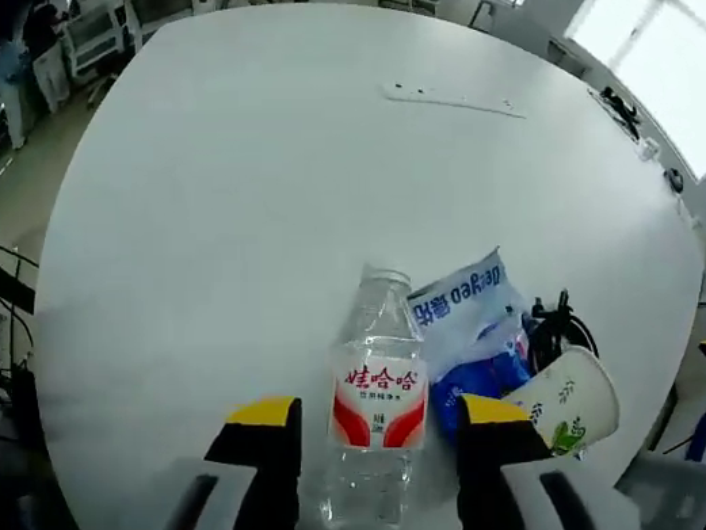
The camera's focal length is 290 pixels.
Range to the point at (x=224, y=290)?
Answer:
19.3 cm
How far is the point at (x=366, y=102) from where the picture was taken?
Answer:
32.0 cm
Which is more close to camera, the point at (x=588, y=298) or the point at (x=148, y=271)?
Answer:
the point at (x=148, y=271)
Given 10 cm, is the point at (x=519, y=260) nearer the camera than that? True or false?
Answer:
false
In this picture, how far from the camera is the point at (x=226, y=254)?
Answer:
20.6 cm
depth of the point at (x=306, y=473)
Answer:
14.8 cm
How long would a straight line from the point at (x=224, y=290) to the point at (x=519, y=260) be?
Answer:
26.6 cm
